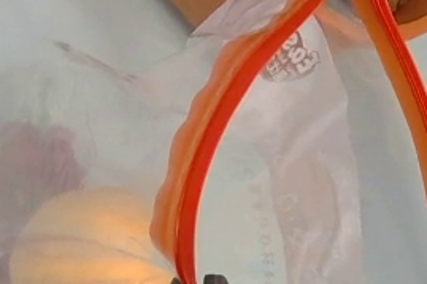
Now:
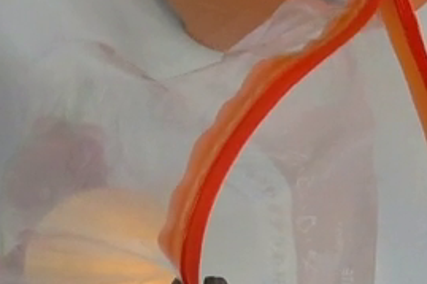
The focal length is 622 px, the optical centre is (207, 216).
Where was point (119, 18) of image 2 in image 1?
[148, 43]
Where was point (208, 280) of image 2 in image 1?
on the gripper
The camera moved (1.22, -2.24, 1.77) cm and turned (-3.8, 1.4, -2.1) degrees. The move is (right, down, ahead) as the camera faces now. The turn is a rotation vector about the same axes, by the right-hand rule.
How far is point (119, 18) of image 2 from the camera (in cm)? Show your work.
In image 1: (148, 43)
Lens distortion: small
Without the rotation = (148, 43) rotated by (3.8, -1.4, 2.1) degrees = (139, -5)
Disparity in y = -5 - 18 = -23 px
Pixels from centre = -5 - 216 = -221 px
Depth = (focal length × move down - pixels from centre × move ahead) / disparity = (622 × (-2.24) - (-221) × 1.77) / (-23) = (-1393.28 - (-391.17)) / (-23) = -1002.11 / (-23) = 43.6 cm
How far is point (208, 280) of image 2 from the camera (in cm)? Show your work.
In image 1: it moves with the camera, so can't triangulate
Estimated depth ≈ 14.2 cm
